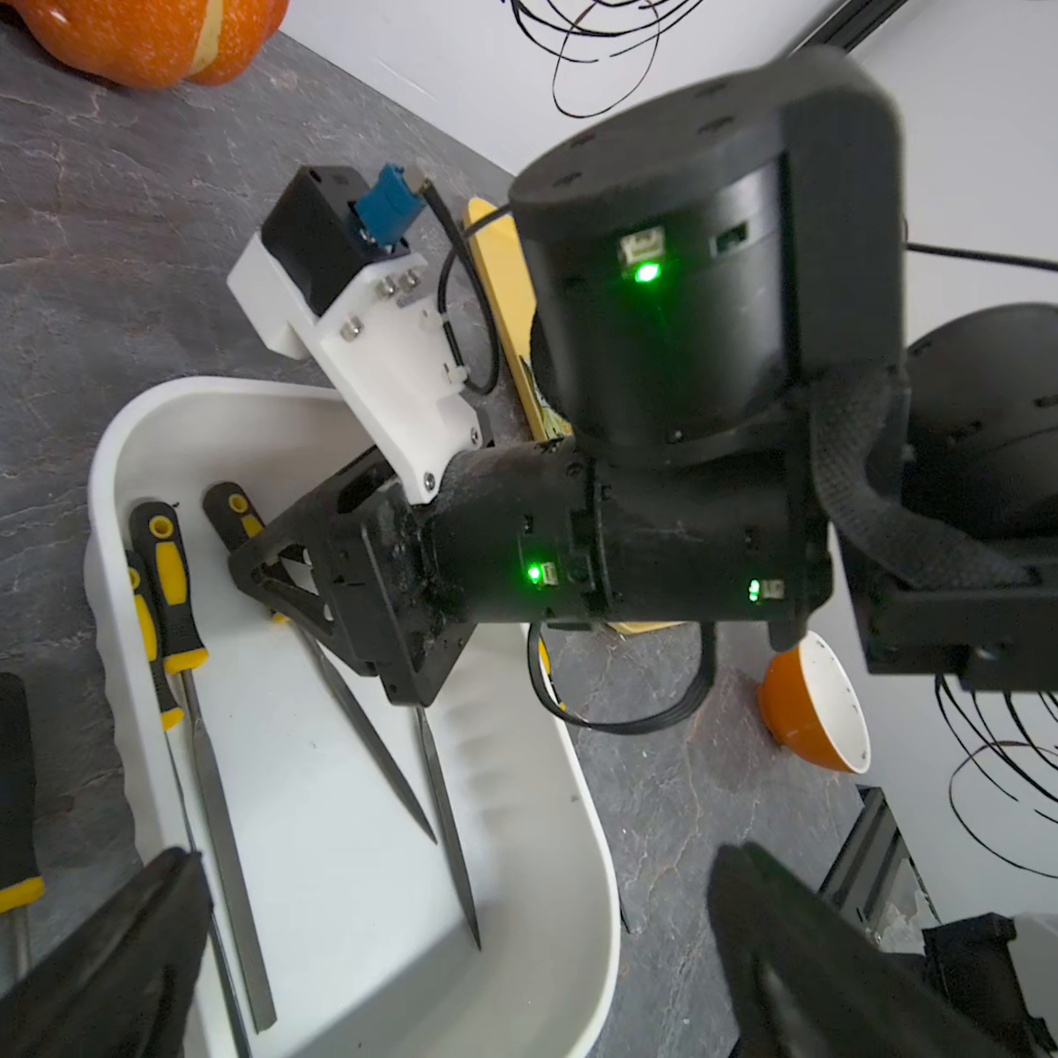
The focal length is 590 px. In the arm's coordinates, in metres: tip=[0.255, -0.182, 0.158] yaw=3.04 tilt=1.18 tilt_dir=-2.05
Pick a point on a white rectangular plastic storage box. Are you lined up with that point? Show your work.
White rectangular plastic storage box: at (384, 982)
Spot straight below the gripper: (151, 906)
Offset right in the picture ≈ 0.092 m
Offset up in the picture ≈ -0.022 m
Picture right, in the arm's axes = (cos(yaw), sin(yaw)) = (cos(3.04), sin(3.04)) = (-0.995, 0.101)
Picture up, in the arm's axes = (-sin(yaw), cos(yaw)) = (-0.101, -0.995)
Move = offset right * picture right + offset up * picture up = 0.092 * (-0.995, 0.101) + (-0.022) * (-0.101, -0.995) = (-0.089, 0.031) m
Target = tip + move = (0.255, -0.182) + (-0.089, 0.031) = (0.166, -0.151) m
Length of the move = sqrt((-0.089)^2 + 0.031^2) = 0.094 m
Lined up (within 0.02 m)? 0.094 >= 0.02, so no
